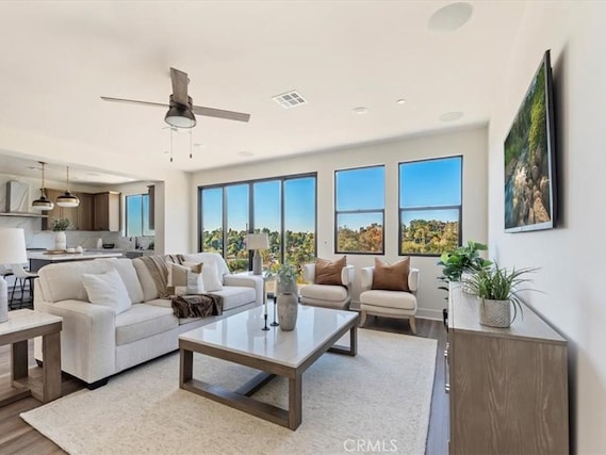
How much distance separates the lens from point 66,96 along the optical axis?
3.14m

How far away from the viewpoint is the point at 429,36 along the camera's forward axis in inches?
92.5

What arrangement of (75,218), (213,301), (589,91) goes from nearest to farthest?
(589,91) → (213,301) → (75,218)

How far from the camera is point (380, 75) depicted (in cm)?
290

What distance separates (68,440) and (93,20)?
2.72 m

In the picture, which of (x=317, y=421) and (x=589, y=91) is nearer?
(x=589, y=91)

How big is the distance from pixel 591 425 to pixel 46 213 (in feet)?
31.9

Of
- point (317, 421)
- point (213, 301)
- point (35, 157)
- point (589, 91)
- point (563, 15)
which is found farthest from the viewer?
point (35, 157)

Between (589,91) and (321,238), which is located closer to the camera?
(589,91)

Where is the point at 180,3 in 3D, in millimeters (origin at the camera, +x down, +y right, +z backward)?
(-1445, -795, -1934)

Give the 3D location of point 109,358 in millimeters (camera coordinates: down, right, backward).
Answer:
(1069, -1586, -2415)

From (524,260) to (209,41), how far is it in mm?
2754

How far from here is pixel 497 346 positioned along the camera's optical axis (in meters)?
1.35

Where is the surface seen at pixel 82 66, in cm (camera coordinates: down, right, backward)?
(-142, -195, -259)

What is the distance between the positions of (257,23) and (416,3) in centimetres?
107

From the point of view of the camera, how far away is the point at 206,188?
704 cm

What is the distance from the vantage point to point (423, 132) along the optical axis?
15.0ft

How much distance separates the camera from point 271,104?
11.5 ft

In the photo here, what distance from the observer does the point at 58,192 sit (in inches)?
296

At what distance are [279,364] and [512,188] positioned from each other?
202 cm

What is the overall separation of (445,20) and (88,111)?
3.81 metres

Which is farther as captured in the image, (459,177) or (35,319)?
(459,177)

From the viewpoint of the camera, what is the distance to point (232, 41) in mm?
2322
